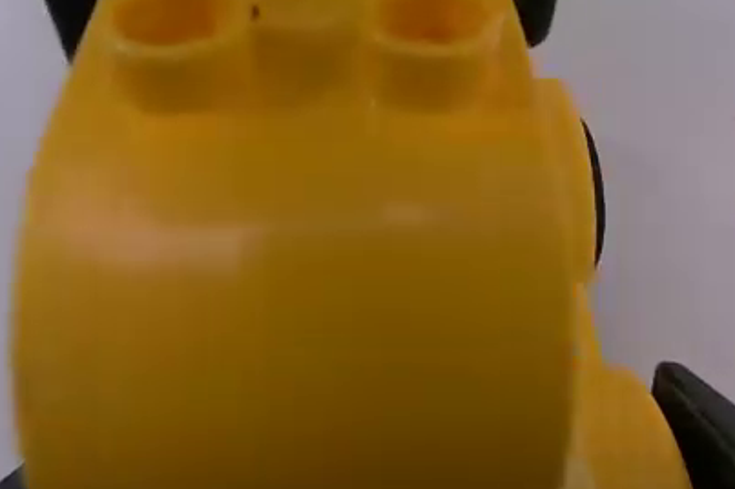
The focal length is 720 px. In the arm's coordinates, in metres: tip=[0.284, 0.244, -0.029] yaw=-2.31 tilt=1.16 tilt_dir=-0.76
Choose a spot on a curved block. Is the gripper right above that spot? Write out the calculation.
Curved block: at (294, 338)
Going straight down, the gripper lands at: (419, 407)
Gap right in the picture ≈ -0.009 m
Gap up in the picture ≈ -0.016 m (measured in the arm's xy plane; from this camera angle, the point appears above the landing spot)
Picture right, in the arm's axes = (cos(yaw), sin(yaw)) = (cos(-2.31), sin(-2.31)) = (-0.674, -0.739)
Picture up, in the arm's axes = (-sin(yaw), cos(yaw)) = (0.739, -0.674)
Move = gap right × picture right + gap up × picture up = -0.009 × (-0.674, -0.739) + (-0.016) × (0.739, -0.674) = (-0.006, 0.017) m
New position = tip + move = (0.284, 0.244) + (-0.006, 0.017) = (0.278, 0.261) m
Length of the move = √((-0.006)² + 0.017²) = 0.018 m
Lined up (within 0.02 m)? 0.018 < 0.02, so yes
